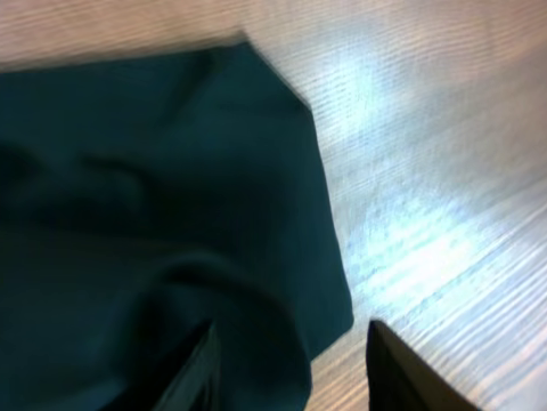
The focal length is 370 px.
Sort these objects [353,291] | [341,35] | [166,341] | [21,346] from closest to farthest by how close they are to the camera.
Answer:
1. [21,346]
2. [166,341]
3. [341,35]
4. [353,291]

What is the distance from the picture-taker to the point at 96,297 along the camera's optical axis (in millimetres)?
152

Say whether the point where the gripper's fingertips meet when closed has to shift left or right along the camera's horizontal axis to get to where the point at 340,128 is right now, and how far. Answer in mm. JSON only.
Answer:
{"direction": "right", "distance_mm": 31}

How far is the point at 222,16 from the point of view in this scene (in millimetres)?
166

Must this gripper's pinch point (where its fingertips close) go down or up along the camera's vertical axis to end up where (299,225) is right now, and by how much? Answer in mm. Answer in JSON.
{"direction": "up", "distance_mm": 24}

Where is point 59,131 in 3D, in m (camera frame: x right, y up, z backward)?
(-0.081, 0.028, -0.145)

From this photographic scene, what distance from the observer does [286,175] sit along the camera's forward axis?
0.180m

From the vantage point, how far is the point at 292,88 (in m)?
0.184

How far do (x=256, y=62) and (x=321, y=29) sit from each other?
4.1cm

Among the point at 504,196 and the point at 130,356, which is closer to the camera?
the point at 130,356

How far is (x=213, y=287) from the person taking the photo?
172mm

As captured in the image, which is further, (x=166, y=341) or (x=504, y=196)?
(x=504, y=196)

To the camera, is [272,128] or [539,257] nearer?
[272,128]

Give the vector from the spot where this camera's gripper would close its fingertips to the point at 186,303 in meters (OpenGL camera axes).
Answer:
(-0.044, -0.010, -0.073)

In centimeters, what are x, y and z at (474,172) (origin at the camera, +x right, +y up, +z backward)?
(13.7, 2.2, -24.2)

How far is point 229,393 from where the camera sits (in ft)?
0.594

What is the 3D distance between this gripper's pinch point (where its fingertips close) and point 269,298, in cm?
8.8

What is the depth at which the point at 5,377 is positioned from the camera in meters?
0.144

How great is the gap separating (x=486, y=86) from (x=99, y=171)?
236 millimetres

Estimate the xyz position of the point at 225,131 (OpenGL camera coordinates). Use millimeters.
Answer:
(-21, 33, -167)

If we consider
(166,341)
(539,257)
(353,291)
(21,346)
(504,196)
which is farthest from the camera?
(539,257)

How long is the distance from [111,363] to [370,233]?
146 millimetres

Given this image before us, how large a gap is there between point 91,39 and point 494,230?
0.882ft

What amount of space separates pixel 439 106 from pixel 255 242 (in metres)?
0.143

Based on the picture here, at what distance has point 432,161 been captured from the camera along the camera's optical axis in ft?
0.741

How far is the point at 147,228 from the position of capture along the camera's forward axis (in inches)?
6.35

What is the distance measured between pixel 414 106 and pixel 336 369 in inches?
6.41
